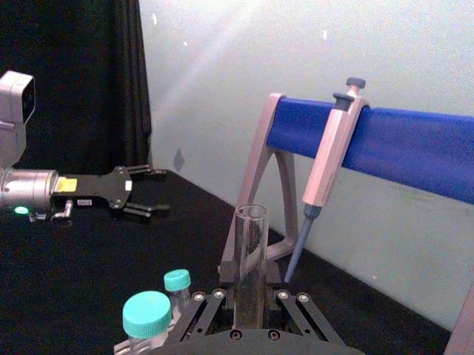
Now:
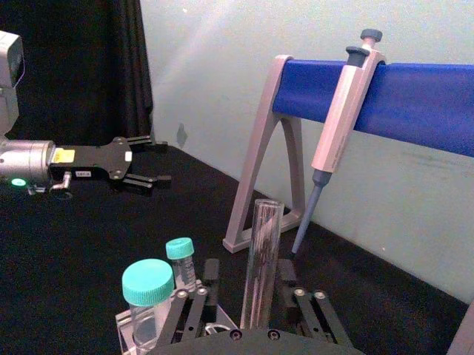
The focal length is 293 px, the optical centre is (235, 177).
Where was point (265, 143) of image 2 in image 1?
[260, 175]
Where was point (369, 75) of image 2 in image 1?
[355, 118]
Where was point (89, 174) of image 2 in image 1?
[90, 203]
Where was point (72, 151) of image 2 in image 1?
[75, 181]
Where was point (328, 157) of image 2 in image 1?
[318, 192]
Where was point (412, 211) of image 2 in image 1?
[400, 242]
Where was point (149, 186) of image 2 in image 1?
[148, 215]
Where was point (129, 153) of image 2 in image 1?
[130, 182]
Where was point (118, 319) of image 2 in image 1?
[116, 350]
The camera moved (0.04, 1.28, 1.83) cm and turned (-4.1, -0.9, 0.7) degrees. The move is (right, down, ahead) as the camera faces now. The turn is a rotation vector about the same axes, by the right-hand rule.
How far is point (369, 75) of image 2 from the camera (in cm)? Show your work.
Match in image 1: (355, 118)
Lens distortion: small
Without the rotation = (355, 118) rotated by (4.1, 0.9, -0.7) degrees = (362, 94)
Parallax in y = 94 - 75 = 19 px
Pixels from centre = 94 - 177 = -83 px
Depth = (focal length * move down - pixels from centre * move ahead) / parallax = (293 * 1.28 - (-83) * 1.83) / 19 = (375.04 - (-151.89)) / 19 = 526.93 / 19 = 27.7 cm
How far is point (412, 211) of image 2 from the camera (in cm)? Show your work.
Match in image 1: (400, 242)
Lens distortion: small
Without the rotation = (400, 242) rotated by (4.1, 0.9, -0.7) degrees = (405, 219)
Parallax in y = 219 - 211 = 8 px, too small to triangulate
Estimated depth: about 38.6 cm
